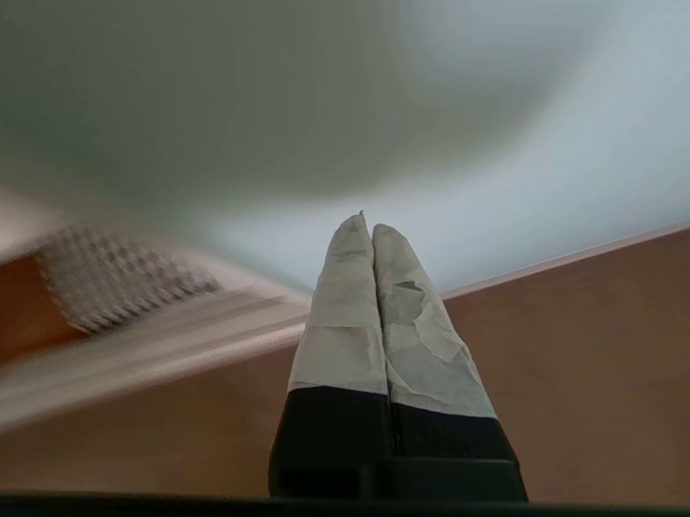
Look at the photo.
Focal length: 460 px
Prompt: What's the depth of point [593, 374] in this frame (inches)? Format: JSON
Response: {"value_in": 30.8}

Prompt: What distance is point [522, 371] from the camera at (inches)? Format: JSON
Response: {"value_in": 30.9}

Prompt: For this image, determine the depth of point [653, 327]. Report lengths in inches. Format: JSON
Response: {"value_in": 31.6}

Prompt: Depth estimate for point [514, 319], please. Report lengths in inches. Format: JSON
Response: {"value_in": 31.4}

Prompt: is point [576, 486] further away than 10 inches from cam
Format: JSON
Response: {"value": true}

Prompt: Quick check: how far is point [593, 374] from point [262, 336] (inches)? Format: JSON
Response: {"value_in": 21.8}

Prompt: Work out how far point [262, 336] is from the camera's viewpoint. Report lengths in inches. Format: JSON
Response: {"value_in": 29.6}

